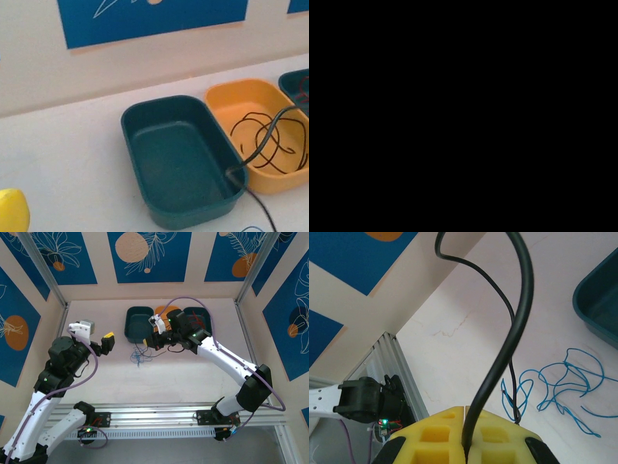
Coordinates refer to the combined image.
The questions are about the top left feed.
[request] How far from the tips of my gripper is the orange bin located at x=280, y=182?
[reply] 42.6 centimetres
